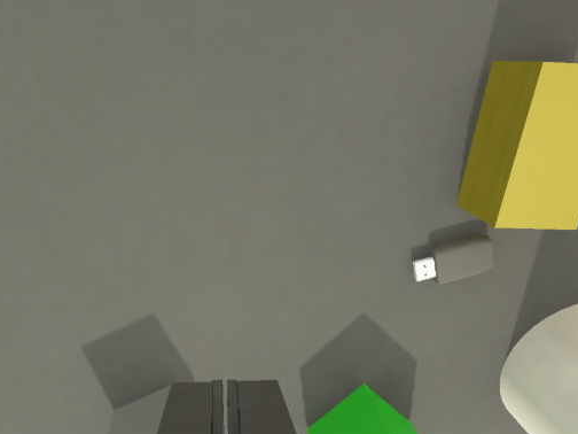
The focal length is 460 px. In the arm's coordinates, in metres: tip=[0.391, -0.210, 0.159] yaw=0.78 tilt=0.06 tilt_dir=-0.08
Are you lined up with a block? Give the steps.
Block: at (540, 141)
Spot straight below the gripper: (212, 239)
Error right in the image ≈ 0.095 m
Error up in the image ≈ 0.035 m
Image right, in the arm's axes = (cos(yaw), sin(yaw)) = (cos(0.78), sin(0.78)) = (0.711, 0.703)
Image up, in the arm's axes = (-sin(yaw), cos(yaw)) = (-0.703, 0.711)
Move = error right * image right + error up * image up = 0.095 * (0.711, 0.703) + 0.035 * (-0.703, 0.711) = (0.043, 0.092) m
Goal = tip + move = (0.391, -0.210) + (0.043, 0.092) = (0.434, -0.118) m
Length of the move = sqrt(0.043^2 + 0.092^2) = 0.102 m
Lined up (within 0.02 m)? 0.102 >= 0.02, so no
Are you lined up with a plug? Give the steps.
Plug: at (455, 260)
Spot straight below the gripper: (212, 239)
Error right in the image ≈ 0.088 m
Error up in the image ≈ -0.009 m
Image right, in the arm's axes = (cos(yaw), sin(yaw)) = (cos(0.78), sin(0.78)) = (0.711, 0.703)
Image up, in the arm's axes = (-sin(yaw), cos(yaw)) = (-0.703, 0.711)
Move = error right * image right + error up * image up = 0.088 * (0.711, 0.703) + (-0.009) * (-0.703, 0.711) = (0.069, 0.055) m
Goal = tip + move = (0.391, -0.210) + (0.069, 0.055) = (0.460, -0.155) m
Length of the move = sqrt(0.069^2 + 0.055^2) = 0.088 m
Lined up (within 0.02 m)? 0.088 >= 0.02, so no
